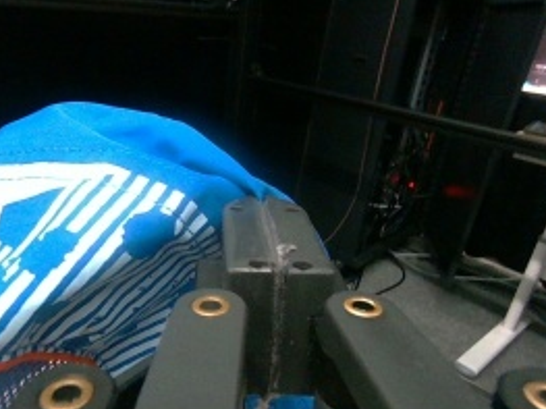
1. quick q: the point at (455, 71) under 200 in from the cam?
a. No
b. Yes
b
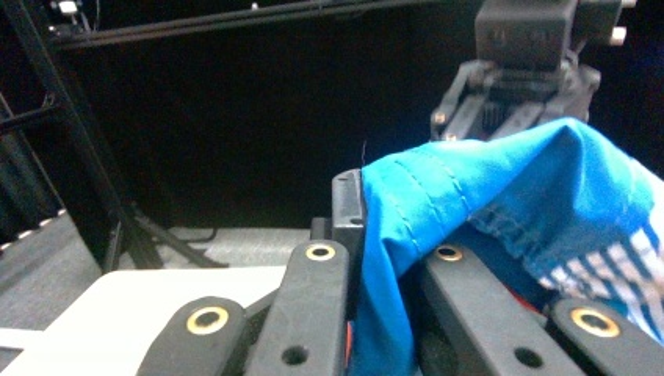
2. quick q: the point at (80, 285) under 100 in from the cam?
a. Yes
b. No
a
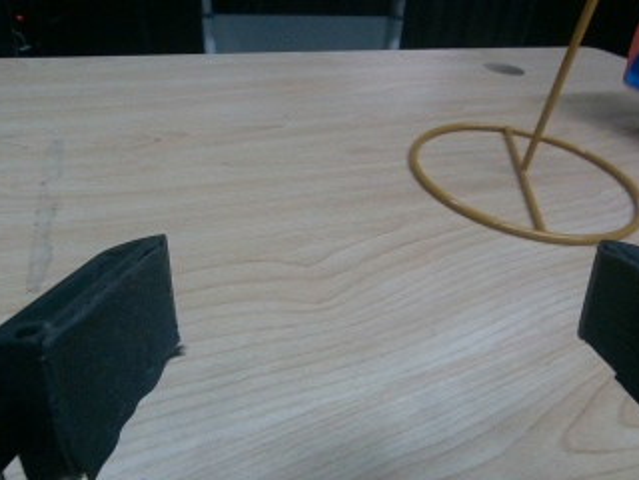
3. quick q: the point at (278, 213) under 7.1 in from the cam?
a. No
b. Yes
a
